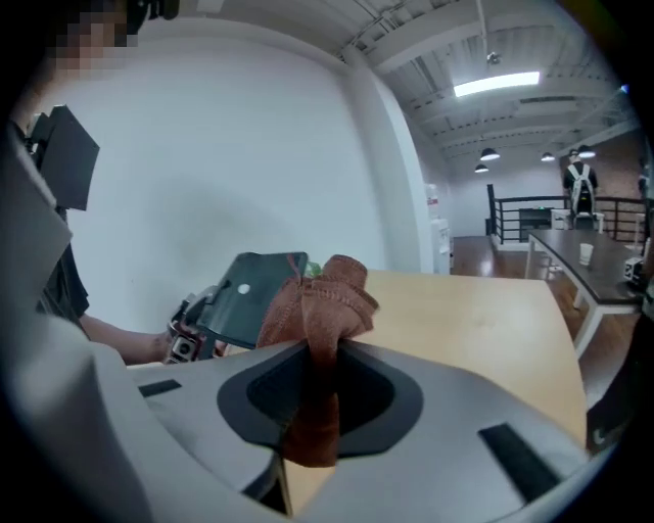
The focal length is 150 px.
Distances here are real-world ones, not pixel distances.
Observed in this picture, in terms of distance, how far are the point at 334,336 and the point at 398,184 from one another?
1362 mm

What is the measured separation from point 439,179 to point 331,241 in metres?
4.202

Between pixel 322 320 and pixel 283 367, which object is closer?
pixel 283 367

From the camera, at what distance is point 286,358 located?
0.072m

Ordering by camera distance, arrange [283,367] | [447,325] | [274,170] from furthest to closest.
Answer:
[274,170] > [447,325] > [283,367]

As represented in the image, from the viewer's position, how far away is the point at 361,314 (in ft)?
0.336

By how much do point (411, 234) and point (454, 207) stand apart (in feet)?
12.073

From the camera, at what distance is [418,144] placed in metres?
2.679

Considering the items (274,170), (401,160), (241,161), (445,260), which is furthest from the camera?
(445,260)

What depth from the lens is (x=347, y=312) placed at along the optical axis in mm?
99

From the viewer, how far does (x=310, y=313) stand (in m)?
0.097

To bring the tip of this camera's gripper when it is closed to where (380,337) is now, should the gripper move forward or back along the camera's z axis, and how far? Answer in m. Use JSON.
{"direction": "forward", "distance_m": 0.324}

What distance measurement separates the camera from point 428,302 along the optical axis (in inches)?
20.00

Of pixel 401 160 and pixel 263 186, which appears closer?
pixel 263 186

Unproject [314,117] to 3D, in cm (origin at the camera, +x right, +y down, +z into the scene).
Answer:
(-9.0, -92.6, 79.1)

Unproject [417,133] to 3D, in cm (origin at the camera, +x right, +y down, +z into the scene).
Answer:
(210.1, -298.4, 271.1)

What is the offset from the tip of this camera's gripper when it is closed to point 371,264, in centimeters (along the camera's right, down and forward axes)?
(33.5, -2.2, 103.4)

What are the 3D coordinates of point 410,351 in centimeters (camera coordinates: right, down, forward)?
(21.9, 24.6, 34.8)

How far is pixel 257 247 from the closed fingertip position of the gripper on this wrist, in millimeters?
600

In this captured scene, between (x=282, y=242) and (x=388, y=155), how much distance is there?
44.27 inches

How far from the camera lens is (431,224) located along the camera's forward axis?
1614mm

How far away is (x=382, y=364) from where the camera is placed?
0.065 meters

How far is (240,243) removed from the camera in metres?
0.575

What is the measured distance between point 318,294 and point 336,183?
37.64 inches

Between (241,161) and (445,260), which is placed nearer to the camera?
(241,161)

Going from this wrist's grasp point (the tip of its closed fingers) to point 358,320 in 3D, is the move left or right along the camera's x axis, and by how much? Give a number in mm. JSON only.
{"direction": "right", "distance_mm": 28}

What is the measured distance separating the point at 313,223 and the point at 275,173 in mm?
313
